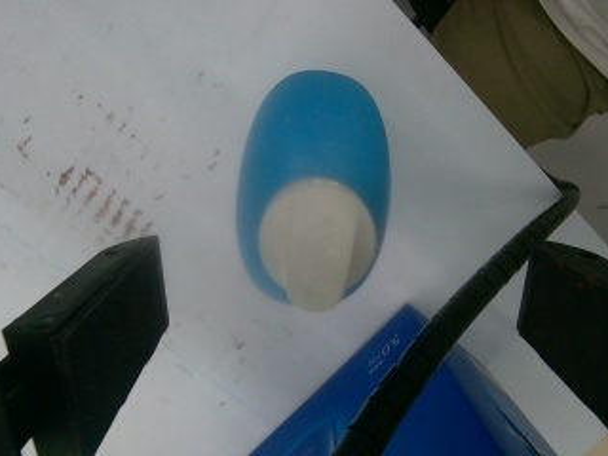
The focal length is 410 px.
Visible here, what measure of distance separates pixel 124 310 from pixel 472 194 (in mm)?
290

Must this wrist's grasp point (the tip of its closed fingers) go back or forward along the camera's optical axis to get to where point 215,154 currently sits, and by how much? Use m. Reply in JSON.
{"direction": "forward", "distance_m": 0.186}

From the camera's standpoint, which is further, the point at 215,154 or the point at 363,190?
the point at 215,154

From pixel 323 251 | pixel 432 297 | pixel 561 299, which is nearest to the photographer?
pixel 561 299

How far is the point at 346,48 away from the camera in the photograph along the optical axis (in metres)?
0.286

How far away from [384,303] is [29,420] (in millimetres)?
296

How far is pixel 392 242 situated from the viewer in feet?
1.054

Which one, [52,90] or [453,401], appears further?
[52,90]

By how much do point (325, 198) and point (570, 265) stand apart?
64mm

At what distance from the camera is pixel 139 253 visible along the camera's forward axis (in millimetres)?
83

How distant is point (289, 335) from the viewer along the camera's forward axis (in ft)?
1.108

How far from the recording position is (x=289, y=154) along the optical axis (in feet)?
0.452

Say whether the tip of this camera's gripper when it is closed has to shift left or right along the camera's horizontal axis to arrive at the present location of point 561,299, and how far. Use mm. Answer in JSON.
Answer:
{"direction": "right", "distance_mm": 43}

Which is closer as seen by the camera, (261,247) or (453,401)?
(261,247)

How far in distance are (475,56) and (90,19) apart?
0.342 meters

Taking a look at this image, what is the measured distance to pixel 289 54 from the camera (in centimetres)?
28.5

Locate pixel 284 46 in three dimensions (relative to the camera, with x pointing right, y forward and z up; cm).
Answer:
(-1.4, 28.4, 12.5)

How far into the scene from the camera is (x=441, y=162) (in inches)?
12.09

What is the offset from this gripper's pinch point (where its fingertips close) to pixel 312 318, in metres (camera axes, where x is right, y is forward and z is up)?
(-0.002, 0.221, -0.066)

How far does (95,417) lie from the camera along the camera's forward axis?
0.067 m

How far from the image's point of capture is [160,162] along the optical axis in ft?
0.980

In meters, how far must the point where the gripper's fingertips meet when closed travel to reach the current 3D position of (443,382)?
0.196

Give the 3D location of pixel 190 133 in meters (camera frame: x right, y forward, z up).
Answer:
(-0.081, 0.295, 0.067)

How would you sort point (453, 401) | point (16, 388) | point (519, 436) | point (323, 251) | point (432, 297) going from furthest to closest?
point (432, 297)
point (453, 401)
point (519, 436)
point (323, 251)
point (16, 388)

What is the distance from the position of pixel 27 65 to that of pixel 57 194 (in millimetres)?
90

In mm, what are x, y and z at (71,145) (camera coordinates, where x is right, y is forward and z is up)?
(-167, 292, 59)

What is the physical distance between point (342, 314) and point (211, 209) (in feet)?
0.438
